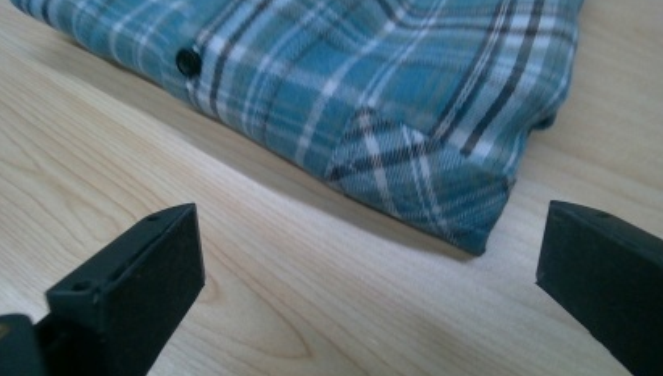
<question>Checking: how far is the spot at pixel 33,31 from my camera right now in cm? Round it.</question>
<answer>20 cm</answer>
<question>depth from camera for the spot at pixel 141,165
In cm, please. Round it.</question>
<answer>16 cm</answer>
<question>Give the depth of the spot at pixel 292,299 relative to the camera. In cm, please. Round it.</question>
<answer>13 cm</answer>
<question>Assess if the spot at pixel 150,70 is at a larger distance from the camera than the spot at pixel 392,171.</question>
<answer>yep</answer>
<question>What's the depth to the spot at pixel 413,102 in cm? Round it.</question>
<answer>12 cm</answer>
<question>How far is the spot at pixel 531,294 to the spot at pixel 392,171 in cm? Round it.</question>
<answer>7 cm</answer>
